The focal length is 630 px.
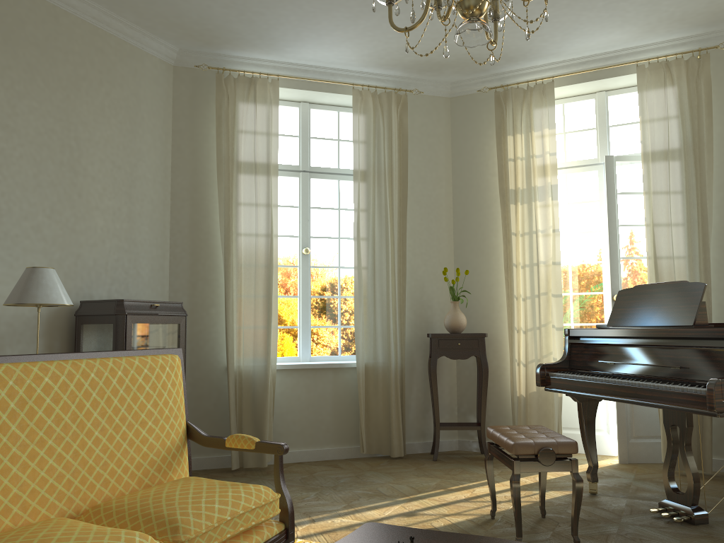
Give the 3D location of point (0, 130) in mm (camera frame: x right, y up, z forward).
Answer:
(-2349, 916, 4072)

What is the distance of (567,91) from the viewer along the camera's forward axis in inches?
235

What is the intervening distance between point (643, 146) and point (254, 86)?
338 cm

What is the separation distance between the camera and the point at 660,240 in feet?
16.9

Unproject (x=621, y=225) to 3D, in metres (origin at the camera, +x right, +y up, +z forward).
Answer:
(2.30, 0.41, 5.57)

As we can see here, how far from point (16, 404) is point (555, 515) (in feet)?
10.4

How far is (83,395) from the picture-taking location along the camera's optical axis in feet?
7.54

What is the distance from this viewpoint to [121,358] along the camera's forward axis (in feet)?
8.27

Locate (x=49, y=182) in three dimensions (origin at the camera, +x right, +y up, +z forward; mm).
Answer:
(-2178, 624, 4374)

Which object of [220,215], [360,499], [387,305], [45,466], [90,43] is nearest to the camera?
[45,466]

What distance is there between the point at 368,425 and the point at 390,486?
1066mm

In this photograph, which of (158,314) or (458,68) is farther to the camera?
(458,68)

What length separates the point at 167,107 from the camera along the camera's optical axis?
5.44 meters

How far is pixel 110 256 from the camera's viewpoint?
15.8 feet

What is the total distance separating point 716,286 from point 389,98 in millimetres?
3276

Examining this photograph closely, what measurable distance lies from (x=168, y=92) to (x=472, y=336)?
343 centimetres

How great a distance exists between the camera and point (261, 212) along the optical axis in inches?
215

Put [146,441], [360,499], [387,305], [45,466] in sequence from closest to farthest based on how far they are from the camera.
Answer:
[45,466], [146,441], [360,499], [387,305]

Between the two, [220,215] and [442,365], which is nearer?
[220,215]

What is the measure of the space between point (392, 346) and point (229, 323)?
1.48 meters

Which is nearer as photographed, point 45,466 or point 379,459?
point 45,466

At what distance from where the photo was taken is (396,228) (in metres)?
5.86

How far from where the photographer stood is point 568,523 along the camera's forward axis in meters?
3.74
